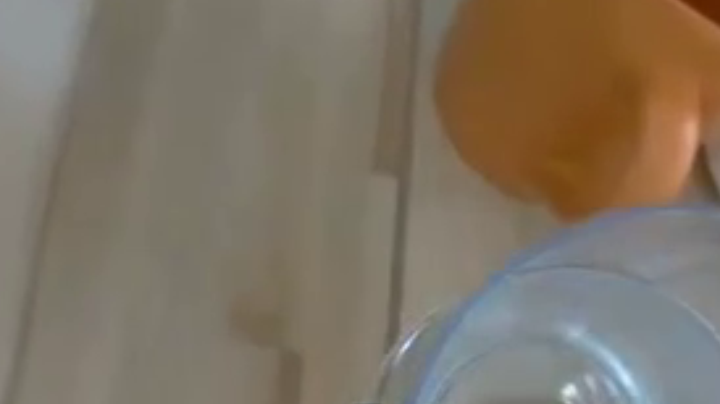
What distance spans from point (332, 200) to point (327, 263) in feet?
0.107

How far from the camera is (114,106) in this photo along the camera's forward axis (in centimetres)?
39.7

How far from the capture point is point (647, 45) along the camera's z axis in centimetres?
18.4

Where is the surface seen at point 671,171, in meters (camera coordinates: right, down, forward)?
(0.064, -0.006, 0.179)

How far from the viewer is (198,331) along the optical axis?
365 millimetres

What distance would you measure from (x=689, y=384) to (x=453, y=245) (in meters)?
0.110

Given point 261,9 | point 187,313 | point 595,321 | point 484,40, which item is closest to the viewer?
point 595,321

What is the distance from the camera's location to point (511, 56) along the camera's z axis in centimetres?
22.1

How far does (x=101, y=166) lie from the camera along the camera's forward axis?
383mm

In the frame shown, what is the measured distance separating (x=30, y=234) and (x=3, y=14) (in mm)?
110

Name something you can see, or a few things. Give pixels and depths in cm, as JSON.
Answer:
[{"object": "orange mug", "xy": [652, 14], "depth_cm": 17.9}]

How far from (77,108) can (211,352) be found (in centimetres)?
12.8

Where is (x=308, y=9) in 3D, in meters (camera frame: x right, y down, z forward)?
(-0.027, -0.098, 0.452)

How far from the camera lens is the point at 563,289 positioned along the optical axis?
0.141 m

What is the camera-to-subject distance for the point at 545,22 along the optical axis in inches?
8.03

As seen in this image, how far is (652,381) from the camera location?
0.478 feet

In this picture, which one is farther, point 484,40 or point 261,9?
point 261,9

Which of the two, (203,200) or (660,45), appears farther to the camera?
(203,200)
